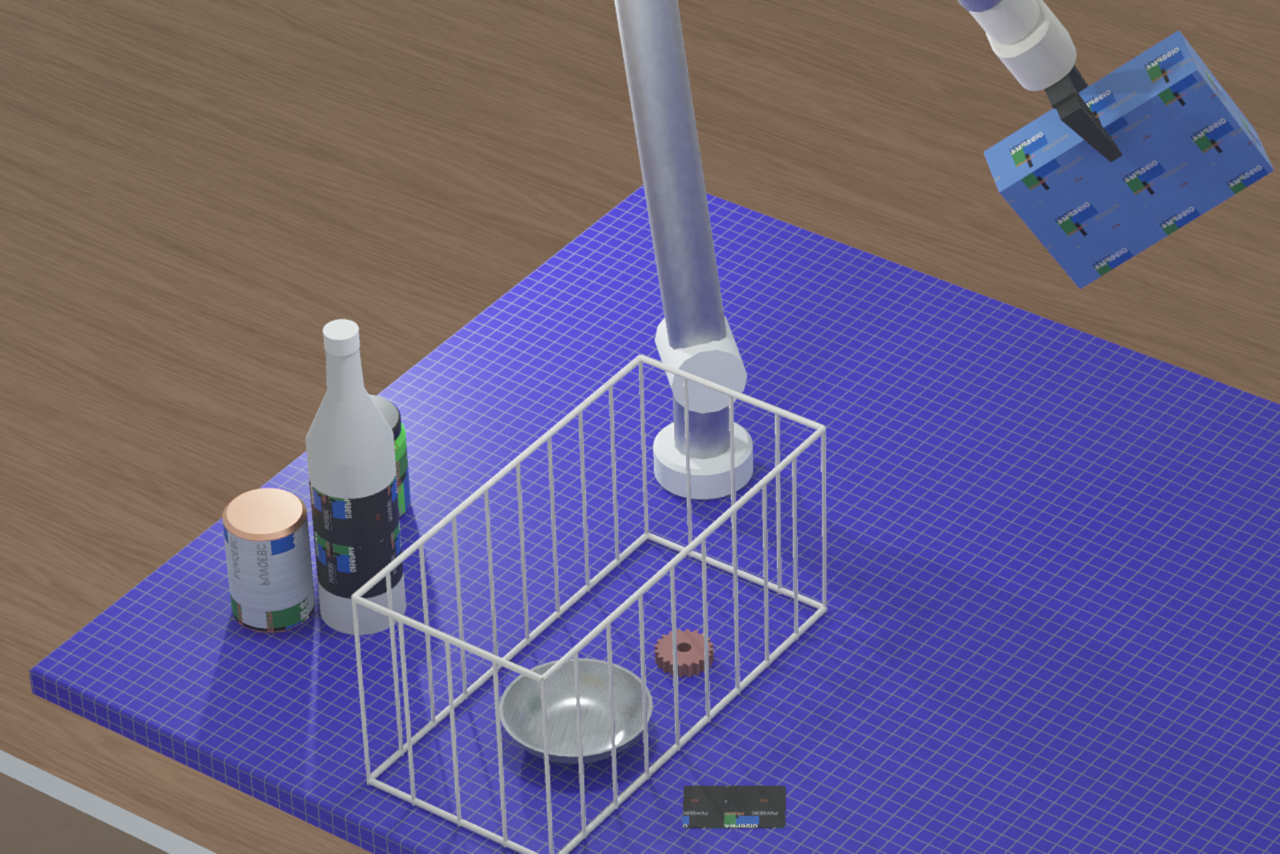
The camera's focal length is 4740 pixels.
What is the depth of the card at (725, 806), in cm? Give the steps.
Actual size ≈ 8.5 cm
Edges: (683, 806), (785, 806)
Apparent size = 785 - 683 = 102 px
Depth = focal length · actual size / apparent size = 4740 · 8.5 / 102 = 395.0 cm
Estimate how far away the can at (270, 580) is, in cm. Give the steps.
Actual size ≈ 12.6 cm
Edges: (262, 489), (276, 632)
Apparent size = √((276 - 262)² + (632 - 489)²) = 144 px
Depth = focal length · actual size / apparent size = 4740 · 12.6 / 144 = 414.8 cm
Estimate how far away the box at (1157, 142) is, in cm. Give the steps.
Actual size ≈ 21.2 cm
Edges: (1026, 224), (1230, 98)
Apparent size = √((1230 - 1026)² + (224 - 98)²) = 240 px
Depth = focal length · actual size / apparent size = 4740 · 21.2 / 240 = 418.7 cm
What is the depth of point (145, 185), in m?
6.182
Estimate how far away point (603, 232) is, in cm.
467.0
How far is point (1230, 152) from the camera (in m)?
4.222
